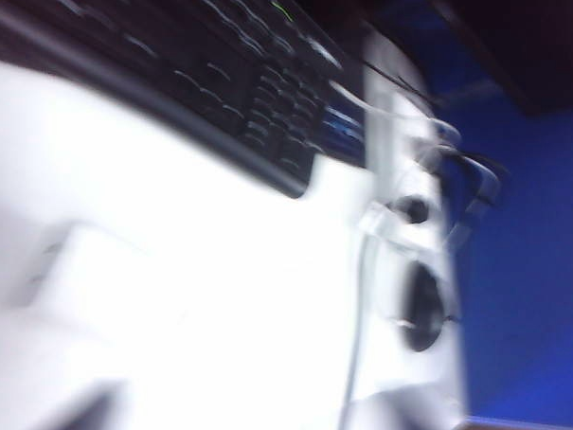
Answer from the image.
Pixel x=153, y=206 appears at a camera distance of 26.1 centimeters.
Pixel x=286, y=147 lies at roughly 31.4 centimeters from the camera.
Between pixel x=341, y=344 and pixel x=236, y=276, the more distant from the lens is pixel x=341, y=344.
